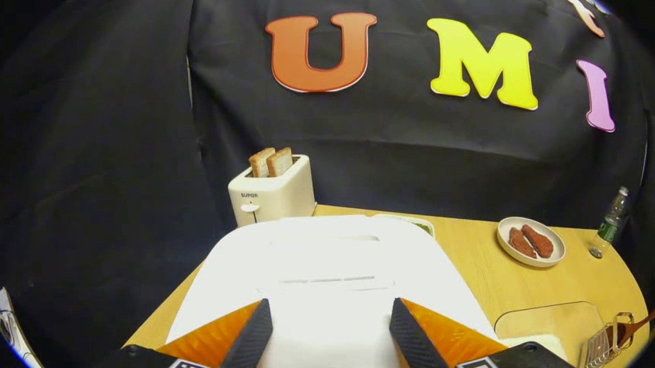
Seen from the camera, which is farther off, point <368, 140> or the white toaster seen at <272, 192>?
That would be point <368, 140>.

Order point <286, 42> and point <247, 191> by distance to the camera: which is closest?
The closer one is point <247, 191>.

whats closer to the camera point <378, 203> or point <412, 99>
Pretty sure it's point <412, 99>.

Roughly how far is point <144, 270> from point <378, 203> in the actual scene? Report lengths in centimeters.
Around 80.0 cm, point to point.

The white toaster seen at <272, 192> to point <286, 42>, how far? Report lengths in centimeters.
Just about 54.1 cm.

